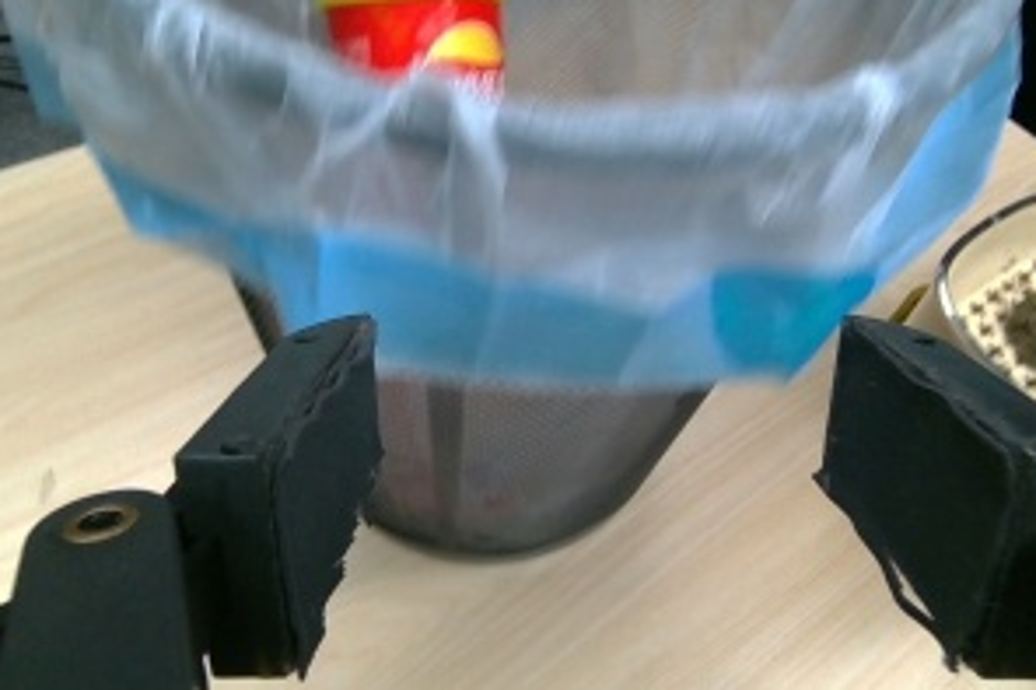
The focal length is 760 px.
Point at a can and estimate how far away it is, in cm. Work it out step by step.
Location: (414, 29)
Endpoints: (330, 31), (502, 31)
Apparent size = 502 - 330 = 172 px
Physical size: about 6.0 cm
Distance from the camera = focal length * physical size / apparent size = 760 * 6.0 / 172 = 26.5 cm
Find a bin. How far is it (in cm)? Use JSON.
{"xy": [502, 439], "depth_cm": 24.8}
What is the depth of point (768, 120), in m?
0.13
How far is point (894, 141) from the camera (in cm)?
13.4
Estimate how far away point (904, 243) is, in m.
0.14
